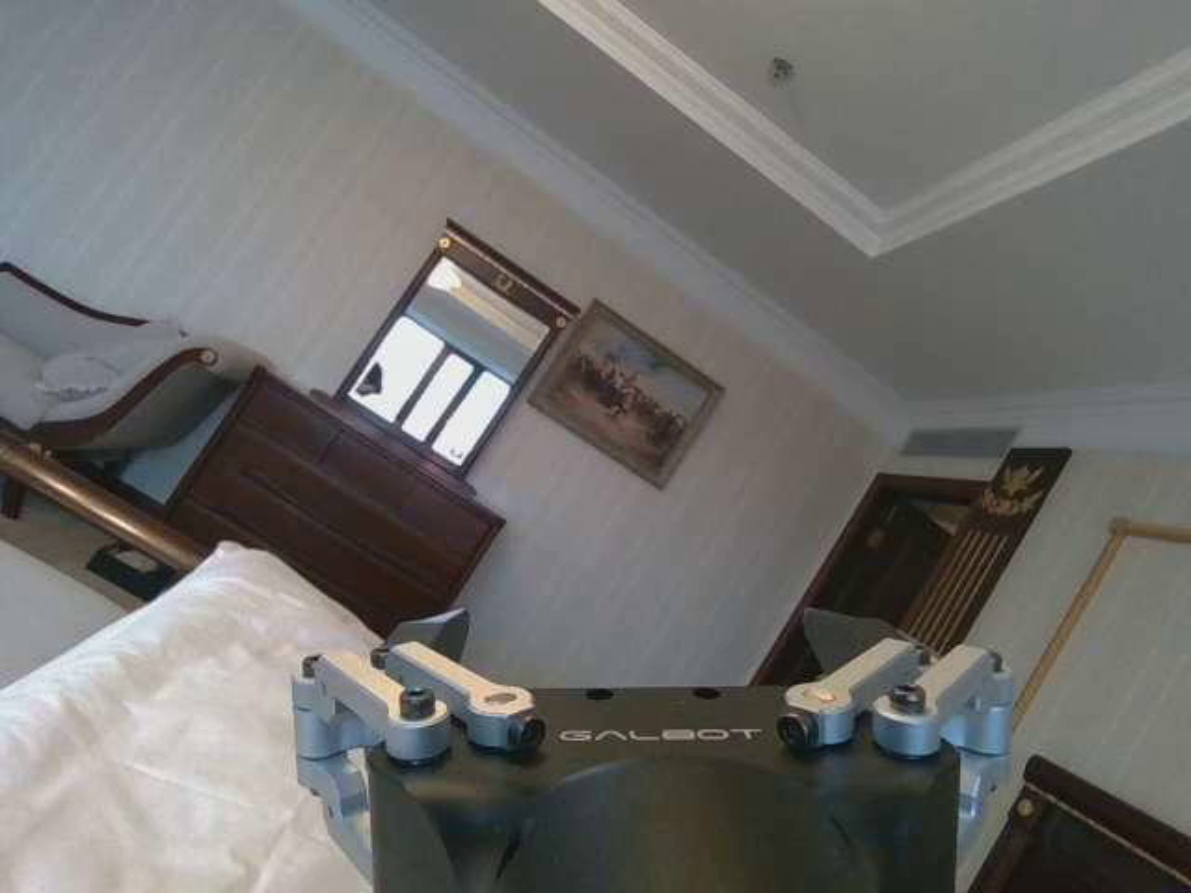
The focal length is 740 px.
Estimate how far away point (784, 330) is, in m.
3.687
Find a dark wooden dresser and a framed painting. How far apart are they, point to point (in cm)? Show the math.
Dark wooden dresser: at (291, 479), depth ≈ 286.8 cm
Framed painting: at (618, 389), depth ≈ 356.1 cm
Offset in the image plane ≈ 136.4 cm
Depth offset = 356.1 - 286.8 = 69.3 cm
Distance = √(offset in the image plane² + depth offset²) = √(136.4² + 69.3²) = 153.0 cm
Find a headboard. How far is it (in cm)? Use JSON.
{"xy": [1072, 838], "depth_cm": 186.8}
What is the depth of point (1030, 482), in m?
2.773
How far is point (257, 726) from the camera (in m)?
0.895
